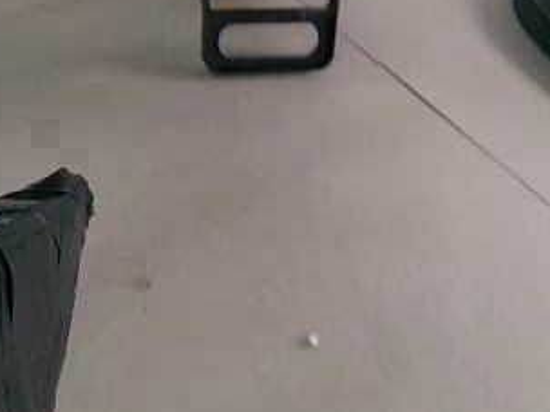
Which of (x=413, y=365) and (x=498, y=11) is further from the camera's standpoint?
(x=498, y=11)

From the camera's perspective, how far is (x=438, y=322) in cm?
28.0

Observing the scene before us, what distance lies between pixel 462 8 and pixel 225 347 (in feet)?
0.988

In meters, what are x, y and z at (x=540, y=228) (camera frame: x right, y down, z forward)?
(0.118, 0.010, 0.321)

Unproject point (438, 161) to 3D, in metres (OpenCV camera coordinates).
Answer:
(0.079, -0.022, 0.345)

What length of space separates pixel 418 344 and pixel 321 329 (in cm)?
3.7

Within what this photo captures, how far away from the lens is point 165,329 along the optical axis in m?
0.261

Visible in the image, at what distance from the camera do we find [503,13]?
1.509 ft

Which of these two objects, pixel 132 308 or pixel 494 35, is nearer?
pixel 132 308

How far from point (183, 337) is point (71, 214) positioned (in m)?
0.171

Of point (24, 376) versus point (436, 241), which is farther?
point (436, 241)

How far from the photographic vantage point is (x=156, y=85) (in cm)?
35.6

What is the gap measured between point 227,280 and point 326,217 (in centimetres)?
5.6

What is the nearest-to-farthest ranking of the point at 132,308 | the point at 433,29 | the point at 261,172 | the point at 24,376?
the point at 24,376 < the point at 132,308 < the point at 261,172 < the point at 433,29

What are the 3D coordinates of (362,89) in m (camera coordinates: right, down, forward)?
(0.047, -0.062, 0.378)

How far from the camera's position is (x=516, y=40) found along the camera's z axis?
43.6cm

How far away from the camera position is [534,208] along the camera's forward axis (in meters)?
0.330

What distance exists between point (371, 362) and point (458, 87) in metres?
0.186

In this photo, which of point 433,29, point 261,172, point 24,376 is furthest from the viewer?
point 433,29

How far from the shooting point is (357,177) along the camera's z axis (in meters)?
0.329

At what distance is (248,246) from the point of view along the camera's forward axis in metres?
0.292

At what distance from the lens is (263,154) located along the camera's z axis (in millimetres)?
331

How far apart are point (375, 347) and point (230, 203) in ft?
0.283
